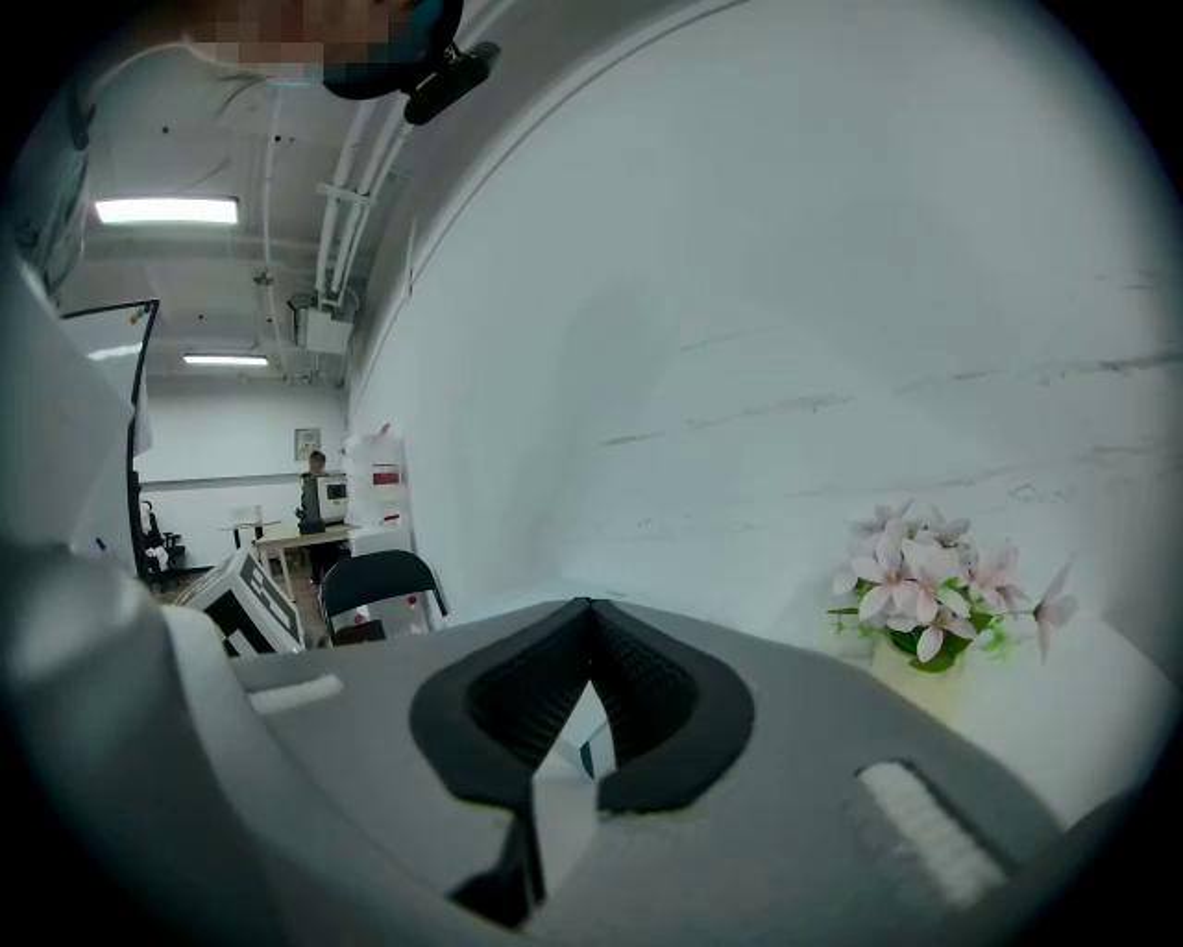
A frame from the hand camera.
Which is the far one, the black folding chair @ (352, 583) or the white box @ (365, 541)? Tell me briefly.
Farther: the white box
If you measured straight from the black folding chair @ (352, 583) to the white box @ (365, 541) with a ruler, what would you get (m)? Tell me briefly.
Close to 0.30m.
